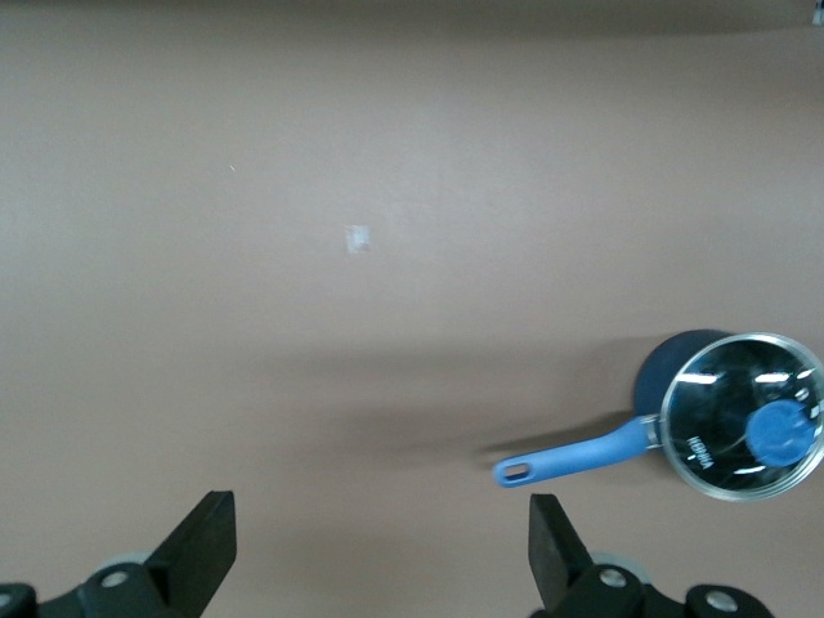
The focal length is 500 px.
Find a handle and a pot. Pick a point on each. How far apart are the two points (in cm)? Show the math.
Handle: pixel (573, 457), depth ≈ 48.3 cm
Pot: pixel (655, 375), depth ≈ 52.6 cm
Difference in the image plane ≈ 12.6 cm
Depth difference = 52.6 - 48.3 = 4.3 cm
Straight-line distance = sqrt(difference in the image plane^2 + depth difference^2) = sqrt(12.6^2 + 4.3^2) = 13.3 cm
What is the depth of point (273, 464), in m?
0.584
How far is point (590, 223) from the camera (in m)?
0.554
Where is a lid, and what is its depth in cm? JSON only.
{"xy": [720, 425], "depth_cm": 49.1}
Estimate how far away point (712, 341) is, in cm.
48.7
